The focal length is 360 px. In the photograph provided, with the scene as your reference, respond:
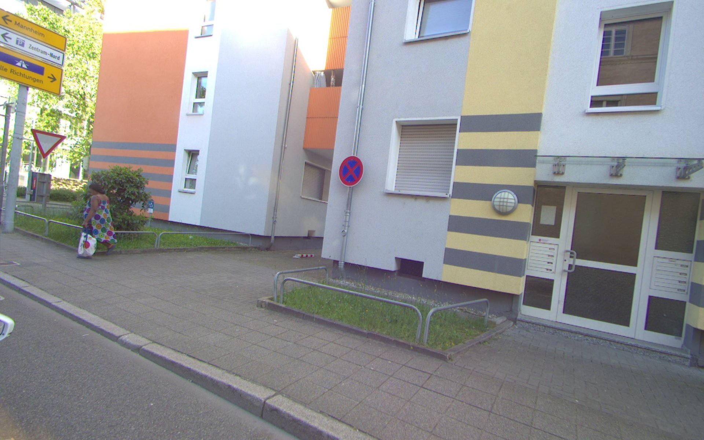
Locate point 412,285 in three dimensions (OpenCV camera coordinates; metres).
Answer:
(1.10, 0.99, 6.76)

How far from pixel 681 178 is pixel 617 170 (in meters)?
0.70

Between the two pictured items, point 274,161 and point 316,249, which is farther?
point 316,249

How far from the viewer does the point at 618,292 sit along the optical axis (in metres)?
5.42

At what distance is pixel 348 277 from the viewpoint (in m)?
7.42

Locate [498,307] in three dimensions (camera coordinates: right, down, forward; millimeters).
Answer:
(2401, 1241, 6008)

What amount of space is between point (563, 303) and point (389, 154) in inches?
151

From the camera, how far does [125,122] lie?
15.0 meters

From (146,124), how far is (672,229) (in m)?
16.4

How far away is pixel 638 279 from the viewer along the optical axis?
5313 millimetres

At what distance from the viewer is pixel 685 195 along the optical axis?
513cm

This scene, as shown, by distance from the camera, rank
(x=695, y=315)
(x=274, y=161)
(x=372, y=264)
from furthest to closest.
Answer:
(x=274, y=161) → (x=372, y=264) → (x=695, y=315)

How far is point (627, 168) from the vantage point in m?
5.00

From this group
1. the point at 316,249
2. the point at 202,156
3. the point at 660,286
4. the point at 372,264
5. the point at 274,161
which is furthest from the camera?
the point at 316,249

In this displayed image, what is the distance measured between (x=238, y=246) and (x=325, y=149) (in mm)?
4460

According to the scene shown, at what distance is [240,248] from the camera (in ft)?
37.2

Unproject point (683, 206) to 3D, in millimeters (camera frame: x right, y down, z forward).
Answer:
(4681, -316, 5136)

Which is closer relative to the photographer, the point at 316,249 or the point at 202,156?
the point at 202,156

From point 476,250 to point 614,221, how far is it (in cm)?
322

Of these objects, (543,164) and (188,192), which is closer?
(543,164)

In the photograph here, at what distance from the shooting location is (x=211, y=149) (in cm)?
1296

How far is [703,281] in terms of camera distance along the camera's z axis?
15.4 feet

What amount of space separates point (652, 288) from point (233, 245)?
10.1 metres
